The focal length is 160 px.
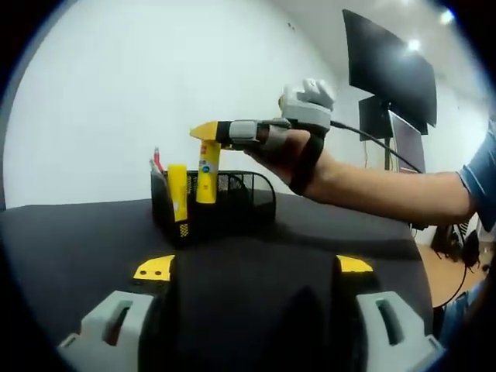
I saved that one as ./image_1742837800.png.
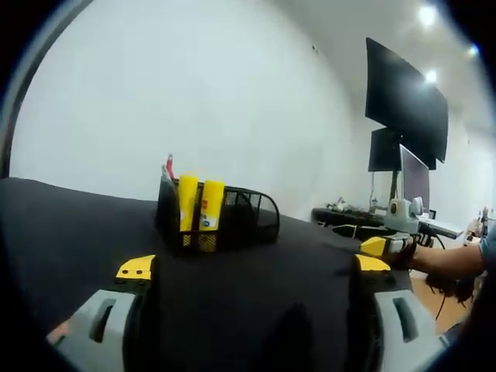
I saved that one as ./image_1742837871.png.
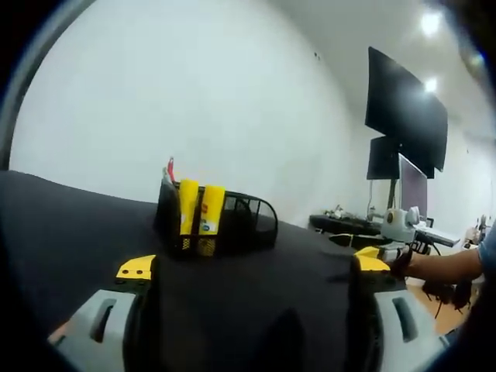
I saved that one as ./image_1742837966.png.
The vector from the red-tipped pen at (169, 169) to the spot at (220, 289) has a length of 23.4cm.
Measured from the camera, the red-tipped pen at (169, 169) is 29.0cm away.
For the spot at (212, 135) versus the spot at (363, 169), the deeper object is the spot at (363, 169).
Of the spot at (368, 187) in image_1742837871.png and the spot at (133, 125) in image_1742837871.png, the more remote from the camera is the spot at (368, 187) in image_1742837871.png.
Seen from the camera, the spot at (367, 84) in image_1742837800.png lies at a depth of 38.2cm.
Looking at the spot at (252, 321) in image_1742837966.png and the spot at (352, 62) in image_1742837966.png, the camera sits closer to the spot at (252, 321) in image_1742837966.png.
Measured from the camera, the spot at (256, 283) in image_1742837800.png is 14.3cm away.
